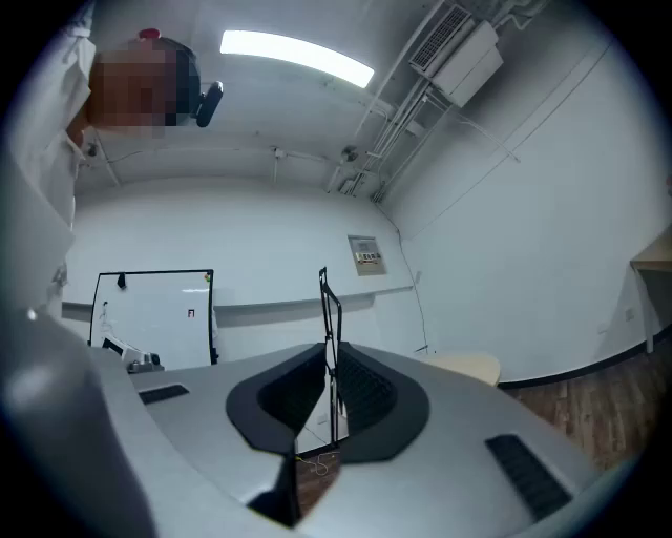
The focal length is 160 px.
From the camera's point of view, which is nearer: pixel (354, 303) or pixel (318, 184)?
Pixel (354, 303) is in front.
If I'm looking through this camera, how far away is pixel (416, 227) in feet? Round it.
Close to 7 ft.
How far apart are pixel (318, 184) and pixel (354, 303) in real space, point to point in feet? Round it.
Roughly 6 ft in a straight line.
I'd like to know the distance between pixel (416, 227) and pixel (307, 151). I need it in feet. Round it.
6 ft
